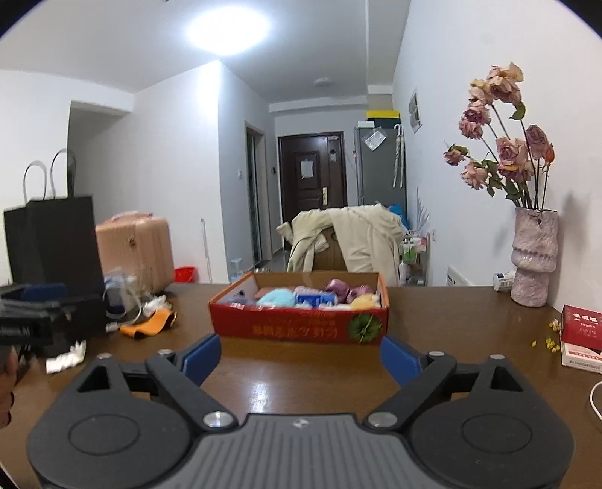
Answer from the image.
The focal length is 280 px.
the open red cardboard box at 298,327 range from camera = 0.48 m
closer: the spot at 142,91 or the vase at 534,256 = The vase at 534,256
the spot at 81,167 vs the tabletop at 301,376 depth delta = 2.72 m
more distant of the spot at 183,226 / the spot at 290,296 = The spot at 183,226
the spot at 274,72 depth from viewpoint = 2.97 m
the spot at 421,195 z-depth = 2.16 m
